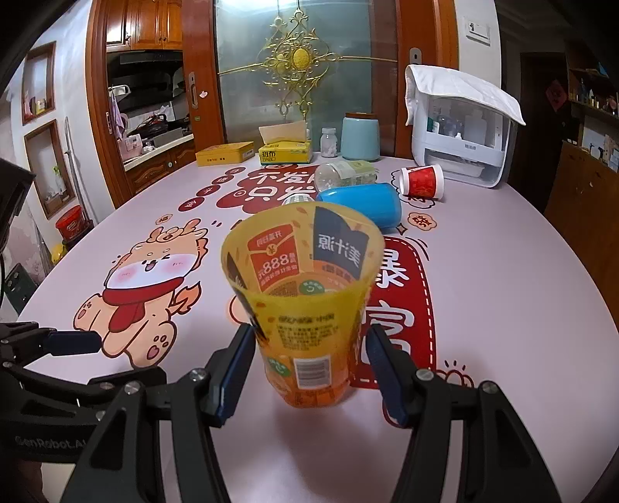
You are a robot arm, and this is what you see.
Operator: hey which is further back, pixel (143, 142) or pixel (331, 107)
Robot: pixel (143, 142)
Operator: Let me know the depth of pixel (417, 181). [millimetres]
Robot: 378
Operator: Measure how far pixel (322, 224) and pixel (331, 107) are from each other. [millimetres]
Robot: 711
Operator: Where along the depth axis is pixel (423, 257), counting from the camera in millimetres?
Robot: 274
Operator: Is pixel (236, 372) out past 30 mm from the camera? Reply YES or NO.
Robot: YES
Operator: How far is pixel (387, 387) from pixel (423, 257) in millimetres?
Robot: 230
